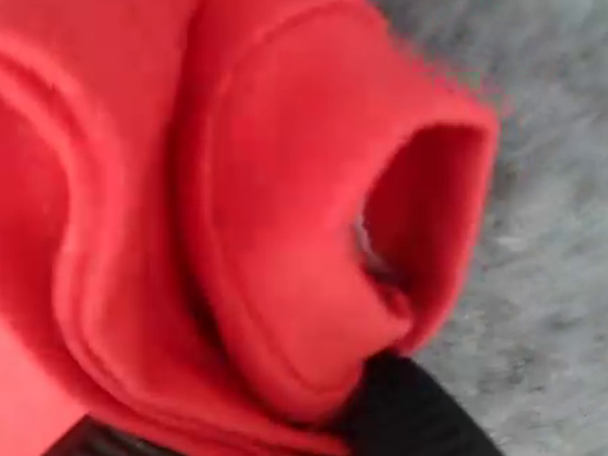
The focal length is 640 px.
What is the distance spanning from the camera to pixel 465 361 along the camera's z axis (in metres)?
0.137

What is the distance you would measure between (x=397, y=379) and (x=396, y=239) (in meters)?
0.024

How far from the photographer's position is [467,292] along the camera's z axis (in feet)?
0.409

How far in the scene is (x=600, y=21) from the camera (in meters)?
0.090

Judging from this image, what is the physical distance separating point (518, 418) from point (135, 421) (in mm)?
95

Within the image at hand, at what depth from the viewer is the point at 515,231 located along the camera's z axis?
115mm

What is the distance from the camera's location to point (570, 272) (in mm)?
119

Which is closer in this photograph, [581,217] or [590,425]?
[581,217]

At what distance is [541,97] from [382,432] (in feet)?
0.184

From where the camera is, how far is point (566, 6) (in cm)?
8.9

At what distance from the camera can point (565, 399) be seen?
0.470 feet

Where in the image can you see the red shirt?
(273,216)

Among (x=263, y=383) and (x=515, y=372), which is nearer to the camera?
(x=263, y=383)

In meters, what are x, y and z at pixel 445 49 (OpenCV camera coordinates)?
(0.020, -0.026, 0.093)

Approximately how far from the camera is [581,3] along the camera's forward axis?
8.8 cm

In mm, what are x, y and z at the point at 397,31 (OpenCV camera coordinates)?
(13, -28, 92)

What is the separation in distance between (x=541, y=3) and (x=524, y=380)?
8.4 cm

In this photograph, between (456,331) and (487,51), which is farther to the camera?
(456,331)
